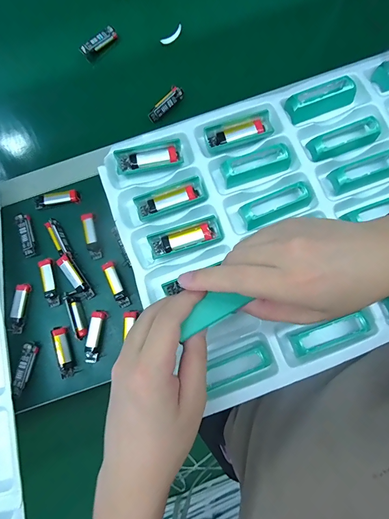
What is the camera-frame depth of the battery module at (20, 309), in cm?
43.6
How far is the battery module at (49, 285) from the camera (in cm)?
44.2
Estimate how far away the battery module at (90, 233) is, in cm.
45.1
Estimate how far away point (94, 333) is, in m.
0.415
